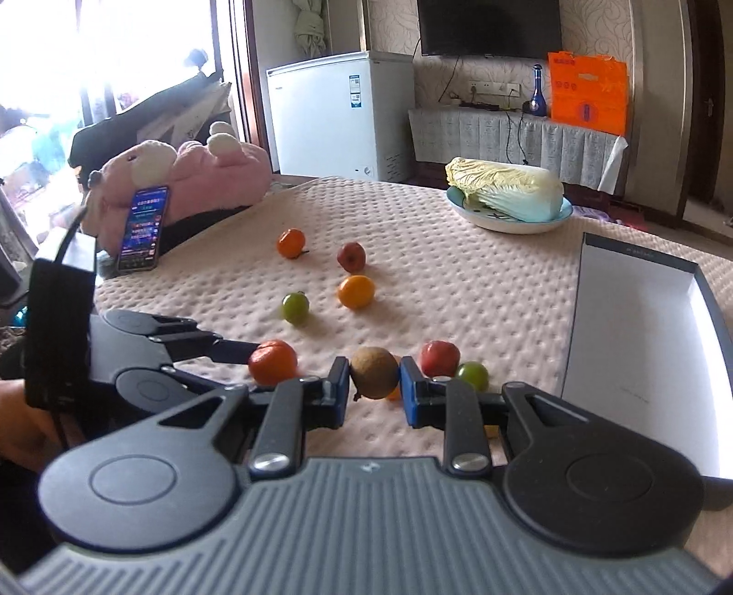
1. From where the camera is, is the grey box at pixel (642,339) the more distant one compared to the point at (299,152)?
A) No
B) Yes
A
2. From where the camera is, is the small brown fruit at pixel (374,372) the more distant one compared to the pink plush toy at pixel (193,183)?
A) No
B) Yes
A
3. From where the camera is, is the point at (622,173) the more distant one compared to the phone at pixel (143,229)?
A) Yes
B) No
A
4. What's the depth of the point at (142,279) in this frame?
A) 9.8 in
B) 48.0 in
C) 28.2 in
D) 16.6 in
D
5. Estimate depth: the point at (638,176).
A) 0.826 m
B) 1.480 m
B
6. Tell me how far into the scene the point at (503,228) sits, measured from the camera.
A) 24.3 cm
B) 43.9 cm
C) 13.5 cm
B
